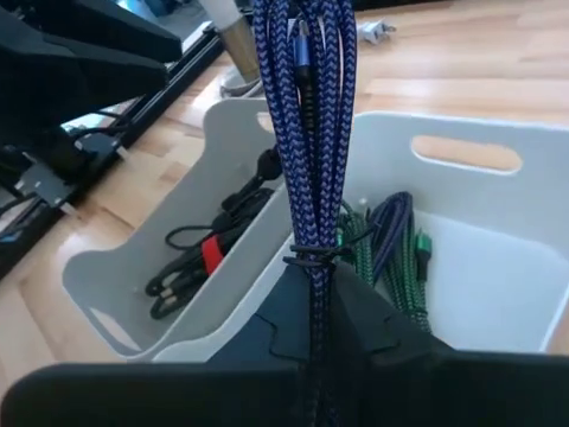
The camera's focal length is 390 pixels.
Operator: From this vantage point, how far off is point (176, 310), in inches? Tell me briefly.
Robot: Maybe 12 in.
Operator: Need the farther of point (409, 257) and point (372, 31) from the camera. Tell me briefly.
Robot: Farther: point (372, 31)
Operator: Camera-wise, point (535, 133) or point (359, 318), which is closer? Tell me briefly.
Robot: point (359, 318)
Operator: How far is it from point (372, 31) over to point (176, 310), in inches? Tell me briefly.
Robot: Estimated: 14 in.
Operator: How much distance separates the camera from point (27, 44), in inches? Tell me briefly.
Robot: Roughly 6 in from the viewpoint.
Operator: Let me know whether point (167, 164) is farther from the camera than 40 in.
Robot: no
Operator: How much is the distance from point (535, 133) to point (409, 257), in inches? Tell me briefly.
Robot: roughly 4 in
